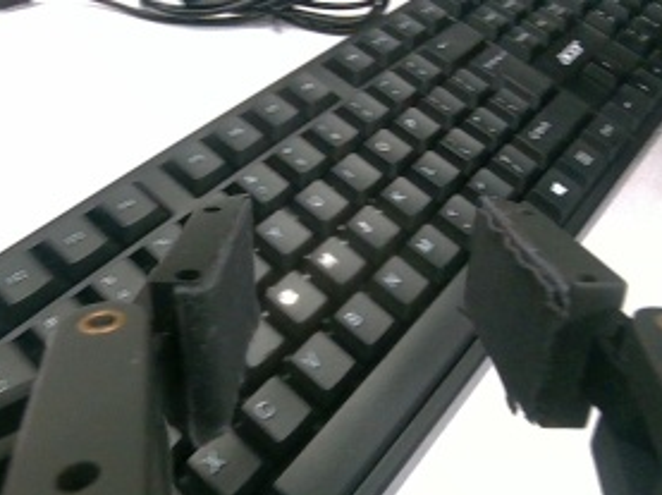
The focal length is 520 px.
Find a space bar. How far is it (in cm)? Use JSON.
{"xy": [333, 465], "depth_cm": 13.5}
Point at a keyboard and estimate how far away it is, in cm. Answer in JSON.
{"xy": [500, 99], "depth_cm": 21.7}
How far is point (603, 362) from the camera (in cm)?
8.0
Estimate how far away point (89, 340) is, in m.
0.073
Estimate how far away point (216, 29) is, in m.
0.252
